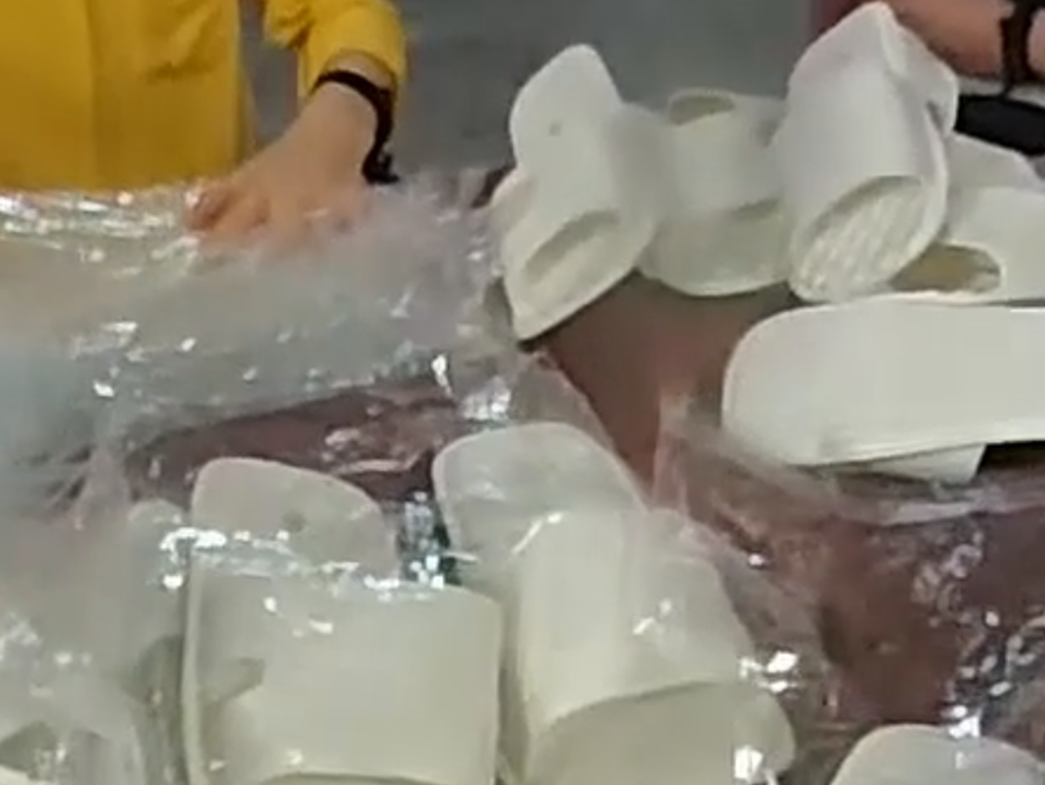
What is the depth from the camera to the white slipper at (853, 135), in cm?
91.7
